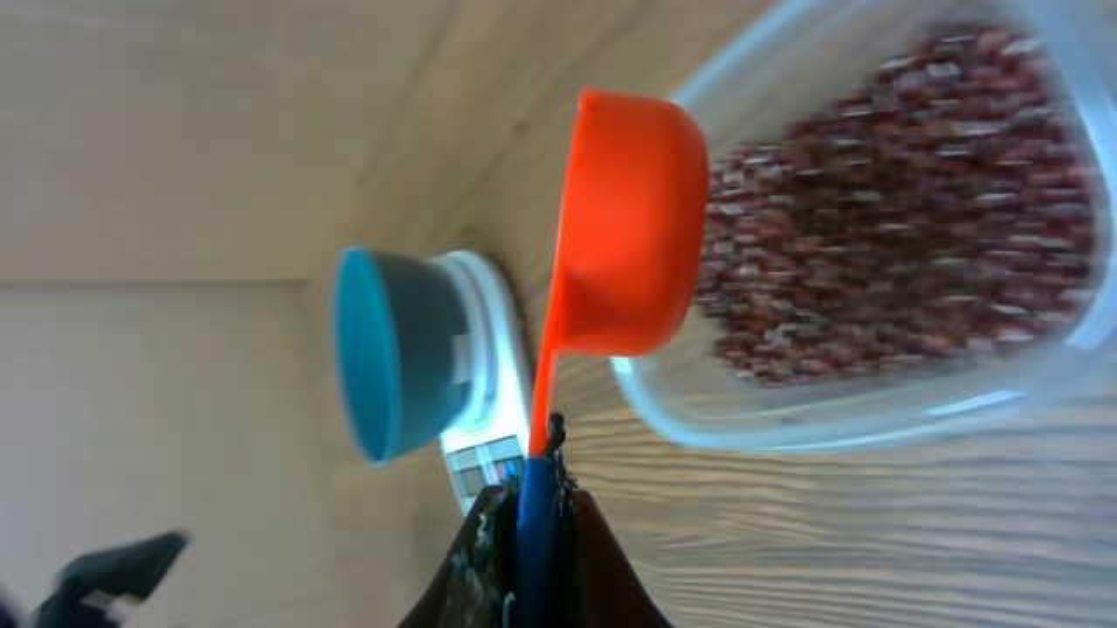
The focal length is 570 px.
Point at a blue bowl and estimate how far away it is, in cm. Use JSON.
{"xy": [397, 306], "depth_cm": 37.3}
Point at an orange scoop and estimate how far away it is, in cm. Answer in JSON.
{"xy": [634, 194], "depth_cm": 11.6}
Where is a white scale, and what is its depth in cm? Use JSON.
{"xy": [486, 433], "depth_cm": 44.4}
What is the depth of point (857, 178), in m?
0.18
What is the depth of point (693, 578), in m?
0.30
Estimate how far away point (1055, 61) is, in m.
0.14
